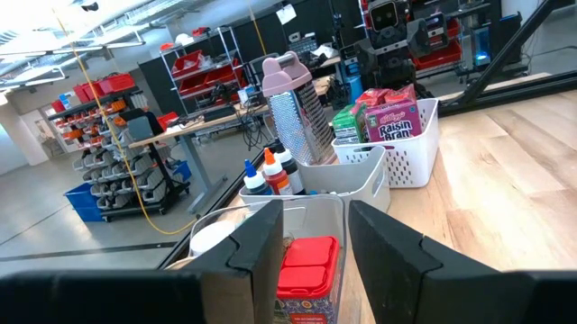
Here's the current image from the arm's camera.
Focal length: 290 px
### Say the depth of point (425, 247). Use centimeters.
6.7 centimetres

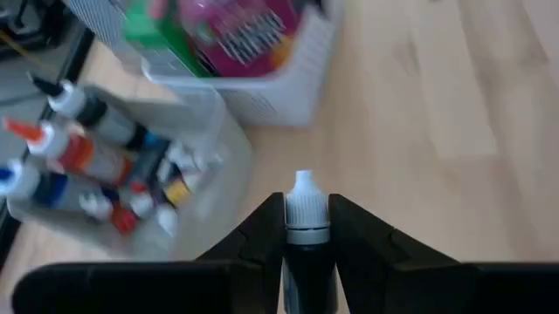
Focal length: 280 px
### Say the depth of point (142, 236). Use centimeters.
28.5 centimetres

